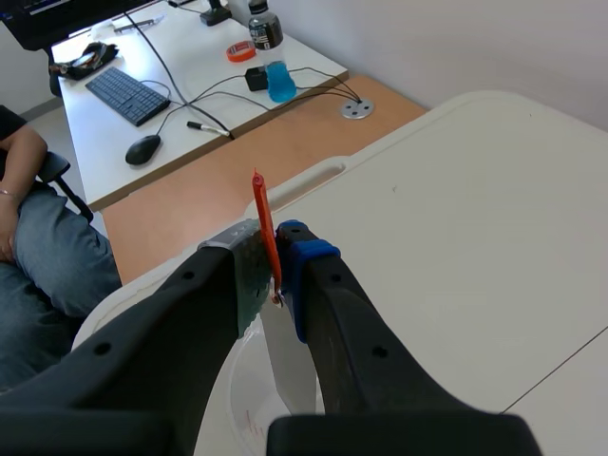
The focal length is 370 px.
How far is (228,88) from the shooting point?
99.7 cm

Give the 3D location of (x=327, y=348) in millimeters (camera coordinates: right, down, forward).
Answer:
(4, 27, 81)

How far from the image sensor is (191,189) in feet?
2.568

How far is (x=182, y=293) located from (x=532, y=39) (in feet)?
2.064

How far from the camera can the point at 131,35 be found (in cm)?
140.0

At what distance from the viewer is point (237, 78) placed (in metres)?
1.021

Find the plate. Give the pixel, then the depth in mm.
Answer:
(255, 391), 210 mm

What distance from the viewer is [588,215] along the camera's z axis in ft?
1.041

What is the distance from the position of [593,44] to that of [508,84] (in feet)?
0.452

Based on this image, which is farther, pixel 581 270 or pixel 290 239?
pixel 581 270

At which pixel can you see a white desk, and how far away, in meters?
(205, 81), 1.050 meters

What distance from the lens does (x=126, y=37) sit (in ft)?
4.572

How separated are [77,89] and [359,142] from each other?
0.994 m

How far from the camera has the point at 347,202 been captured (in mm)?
382

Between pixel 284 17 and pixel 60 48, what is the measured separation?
0.940 metres

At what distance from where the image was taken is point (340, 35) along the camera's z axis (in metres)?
0.924

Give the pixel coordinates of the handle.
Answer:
(263, 219)

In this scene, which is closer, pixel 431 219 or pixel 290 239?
pixel 290 239

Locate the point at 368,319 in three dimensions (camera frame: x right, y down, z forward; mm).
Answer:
(12, 19, 75)

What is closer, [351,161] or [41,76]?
[351,161]
